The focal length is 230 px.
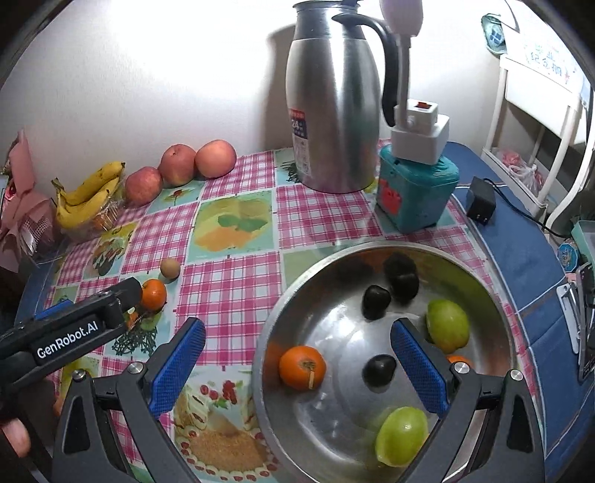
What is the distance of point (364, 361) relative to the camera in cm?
17.7

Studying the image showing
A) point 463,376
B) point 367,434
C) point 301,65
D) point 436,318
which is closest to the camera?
point 463,376

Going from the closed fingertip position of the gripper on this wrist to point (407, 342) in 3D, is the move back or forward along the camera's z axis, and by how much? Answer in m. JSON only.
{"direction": "back", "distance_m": 0.040}

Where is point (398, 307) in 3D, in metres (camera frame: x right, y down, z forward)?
(0.099, 0.050, 0.203)

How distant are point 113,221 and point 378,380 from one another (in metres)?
0.495

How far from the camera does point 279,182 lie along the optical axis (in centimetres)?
34.1

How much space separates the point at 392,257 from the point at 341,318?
0.076 meters

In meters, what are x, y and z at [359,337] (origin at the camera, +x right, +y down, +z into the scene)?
(0.056, 0.074, 0.191)

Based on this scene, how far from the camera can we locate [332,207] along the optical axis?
11.49 inches

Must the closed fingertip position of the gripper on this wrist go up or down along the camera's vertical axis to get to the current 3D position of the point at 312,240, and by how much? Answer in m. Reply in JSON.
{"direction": "up", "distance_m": 0.054}

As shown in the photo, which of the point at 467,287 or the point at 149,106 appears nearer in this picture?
the point at 467,287

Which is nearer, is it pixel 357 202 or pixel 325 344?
pixel 325 344

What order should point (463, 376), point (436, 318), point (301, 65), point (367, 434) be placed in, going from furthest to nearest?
1. point (301, 65)
2. point (436, 318)
3. point (367, 434)
4. point (463, 376)

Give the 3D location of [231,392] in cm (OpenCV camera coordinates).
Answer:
(-5.8, 12.2, 17.1)

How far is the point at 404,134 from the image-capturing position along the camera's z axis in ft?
0.574

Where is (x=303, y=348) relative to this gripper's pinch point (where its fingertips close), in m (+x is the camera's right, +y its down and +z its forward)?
(0.004, 0.034, 0.035)

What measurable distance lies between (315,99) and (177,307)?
284 millimetres

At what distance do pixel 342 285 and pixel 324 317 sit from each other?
3.4cm

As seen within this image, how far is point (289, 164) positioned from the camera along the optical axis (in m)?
0.375

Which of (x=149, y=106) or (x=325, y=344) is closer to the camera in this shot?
(x=325, y=344)

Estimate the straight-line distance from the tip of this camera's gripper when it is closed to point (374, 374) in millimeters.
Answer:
88

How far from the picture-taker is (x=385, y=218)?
272 mm

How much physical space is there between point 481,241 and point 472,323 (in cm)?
13.0

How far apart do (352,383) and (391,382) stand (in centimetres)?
3.5

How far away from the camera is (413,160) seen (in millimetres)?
187

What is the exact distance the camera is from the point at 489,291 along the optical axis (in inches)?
6.27

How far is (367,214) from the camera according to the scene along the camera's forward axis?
0.277 metres
